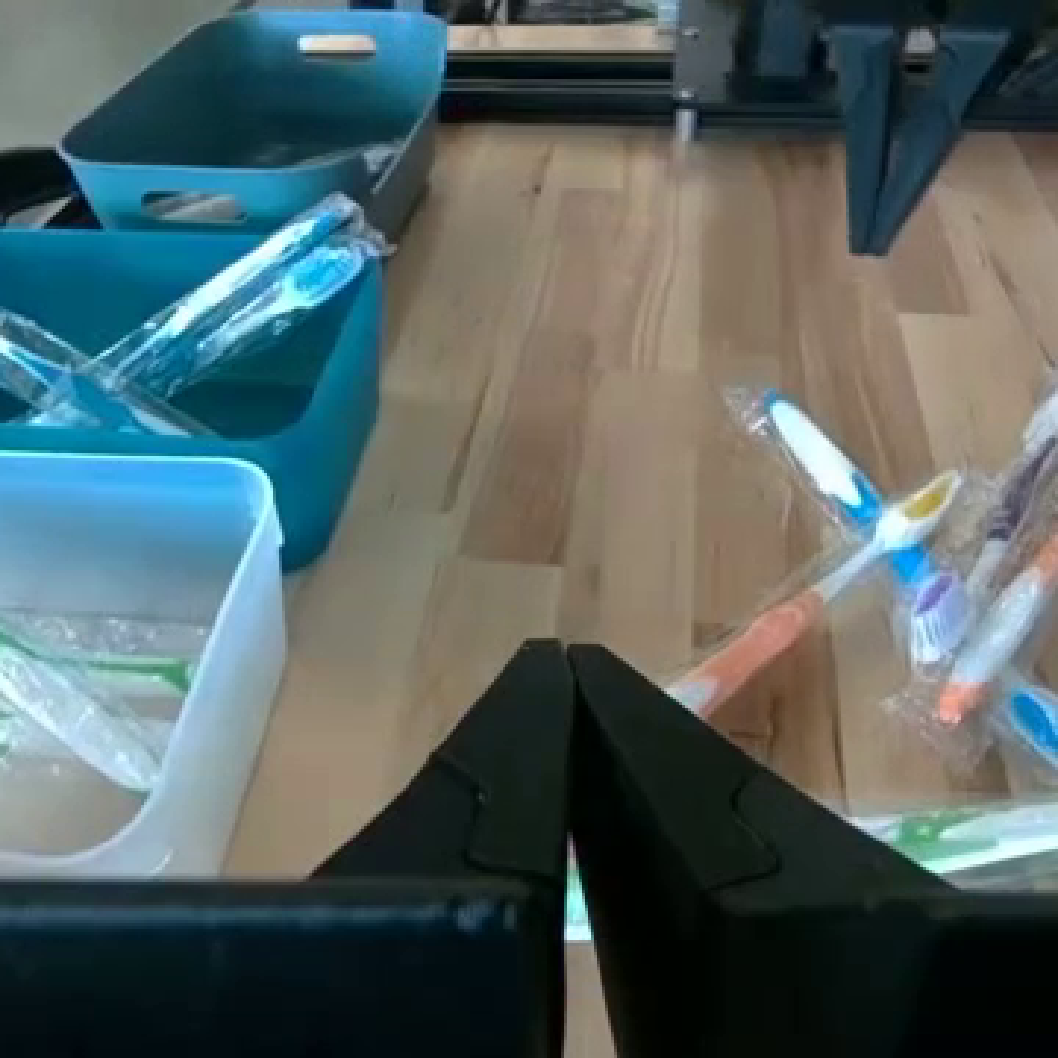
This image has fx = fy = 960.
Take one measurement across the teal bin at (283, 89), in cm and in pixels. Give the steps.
True size ≈ 17.1 cm
Edges: (90, 117), (436, 124)
Size in pixels = √((436 - 90)² + (124 - 117)²) = 346 px
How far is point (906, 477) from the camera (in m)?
0.355
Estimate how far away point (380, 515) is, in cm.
35.9
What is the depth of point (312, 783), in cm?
28.0
